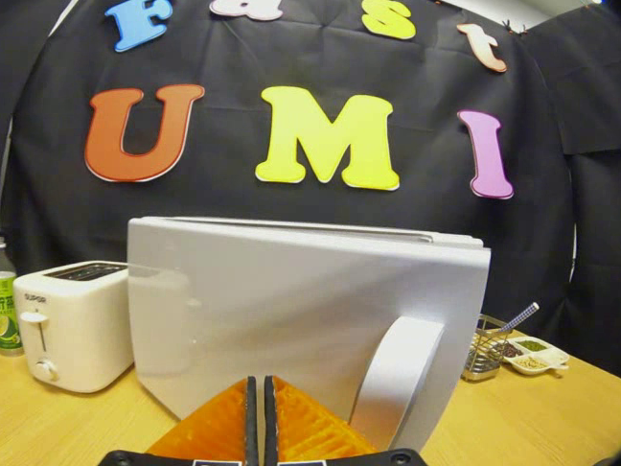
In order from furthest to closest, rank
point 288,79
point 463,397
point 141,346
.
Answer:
point 288,79 > point 463,397 > point 141,346

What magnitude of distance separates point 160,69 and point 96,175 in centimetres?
35.5

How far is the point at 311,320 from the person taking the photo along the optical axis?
0.512 feet

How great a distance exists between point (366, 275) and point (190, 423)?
0.108 m

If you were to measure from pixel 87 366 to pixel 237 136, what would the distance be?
0.593 m

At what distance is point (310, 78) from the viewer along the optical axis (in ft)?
2.278

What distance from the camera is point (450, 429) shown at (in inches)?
10.32

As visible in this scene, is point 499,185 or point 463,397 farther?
point 499,185

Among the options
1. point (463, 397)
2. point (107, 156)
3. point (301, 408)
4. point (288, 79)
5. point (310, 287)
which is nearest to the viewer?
point (301, 408)

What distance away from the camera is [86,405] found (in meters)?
0.222

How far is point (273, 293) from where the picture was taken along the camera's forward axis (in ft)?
0.554

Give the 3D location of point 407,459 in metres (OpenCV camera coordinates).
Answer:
(0.033, 0.075, 0.064)

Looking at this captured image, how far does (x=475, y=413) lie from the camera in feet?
0.946

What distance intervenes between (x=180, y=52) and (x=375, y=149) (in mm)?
586

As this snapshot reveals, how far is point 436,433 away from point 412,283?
27.8 cm

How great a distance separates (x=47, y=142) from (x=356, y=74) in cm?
83.4

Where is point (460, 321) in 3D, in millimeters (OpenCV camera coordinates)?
(72, 45, 126)

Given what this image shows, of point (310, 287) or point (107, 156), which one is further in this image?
point (107, 156)

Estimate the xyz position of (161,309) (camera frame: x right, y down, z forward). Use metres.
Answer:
(-0.129, 0.075, 0.236)

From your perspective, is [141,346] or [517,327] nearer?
[141,346]

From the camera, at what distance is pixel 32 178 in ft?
1.714

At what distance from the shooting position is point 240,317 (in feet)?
0.594

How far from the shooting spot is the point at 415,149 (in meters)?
0.714
